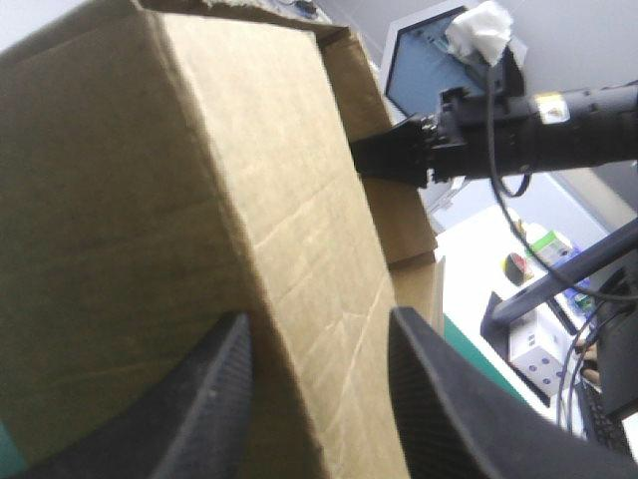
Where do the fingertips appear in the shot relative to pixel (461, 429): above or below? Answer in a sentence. In the shot, the fingertips are above pixel (461, 429).
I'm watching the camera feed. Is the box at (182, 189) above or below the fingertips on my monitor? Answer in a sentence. The box at (182, 189) appears above the fingertips in the photo.
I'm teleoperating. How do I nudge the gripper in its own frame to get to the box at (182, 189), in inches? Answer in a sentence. I'd say 1.2 in to the left, 1.5 in up and 0.2 in forward.
